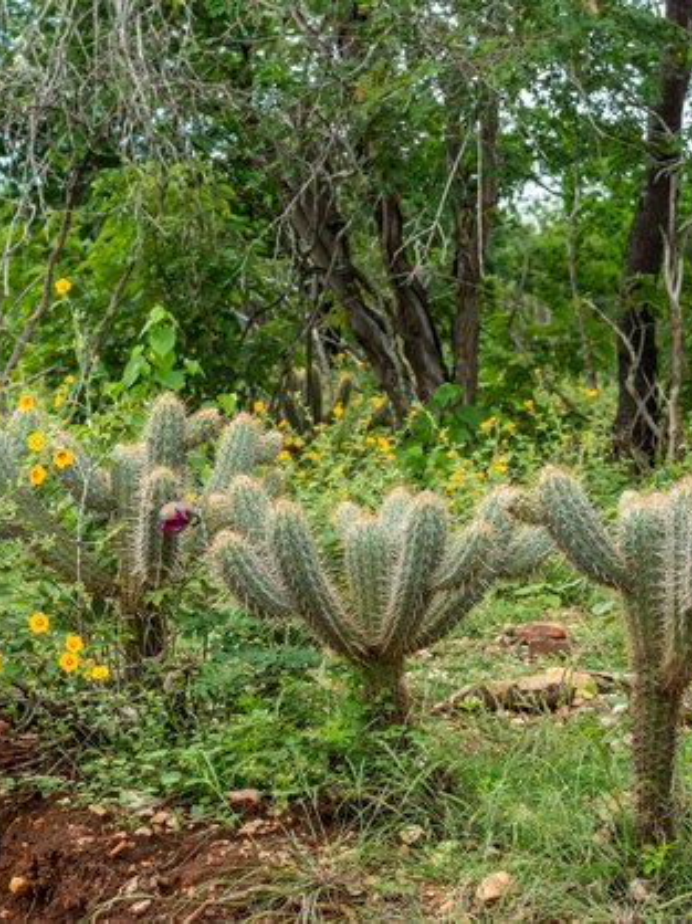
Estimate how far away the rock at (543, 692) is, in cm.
408.2
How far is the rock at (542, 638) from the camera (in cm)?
491.0
